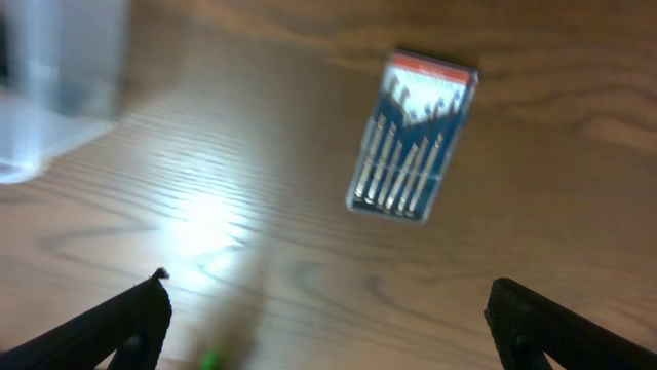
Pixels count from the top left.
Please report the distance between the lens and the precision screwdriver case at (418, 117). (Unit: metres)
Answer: approx. 0.269 metres
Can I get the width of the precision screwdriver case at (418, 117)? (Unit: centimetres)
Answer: approx. 7.6 centimetres
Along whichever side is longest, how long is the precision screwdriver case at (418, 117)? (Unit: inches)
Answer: approx. 5.3 inches
